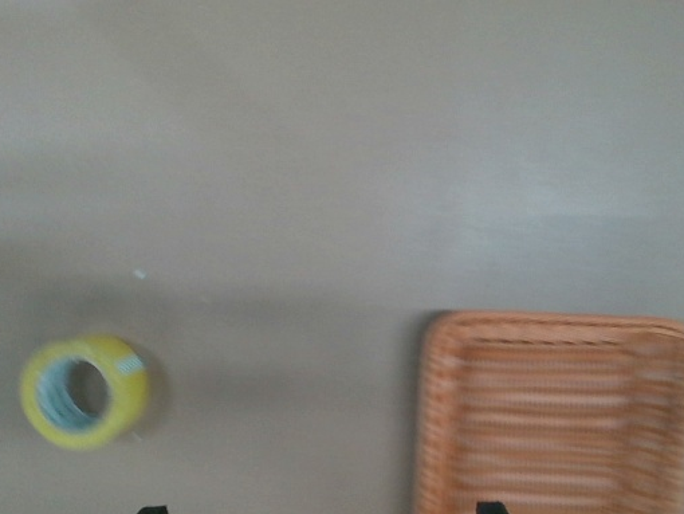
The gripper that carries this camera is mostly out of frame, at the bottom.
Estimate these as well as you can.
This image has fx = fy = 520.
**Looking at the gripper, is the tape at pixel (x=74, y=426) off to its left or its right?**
Left, as far as I can tell.

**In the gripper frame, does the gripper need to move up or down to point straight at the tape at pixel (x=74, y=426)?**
To aim directly at the tape at pixel (x=74, y=426), the end effector must shift, in its own frame, down.

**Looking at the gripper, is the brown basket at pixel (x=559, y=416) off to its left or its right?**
Right, as far as I can tell.

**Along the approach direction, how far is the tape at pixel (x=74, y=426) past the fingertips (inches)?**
Something like 13.5 inches.

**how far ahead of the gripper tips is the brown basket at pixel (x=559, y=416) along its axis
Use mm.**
The brown basket at pixel (x=559, y=416) is 351 millimetres ahead.

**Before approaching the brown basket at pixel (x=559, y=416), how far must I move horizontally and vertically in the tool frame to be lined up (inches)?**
The alignment correction needed for the brown basket at pixel (x=559, y=416) in the gripper frame is 8.6 inches to the right and 3.0 inches down.

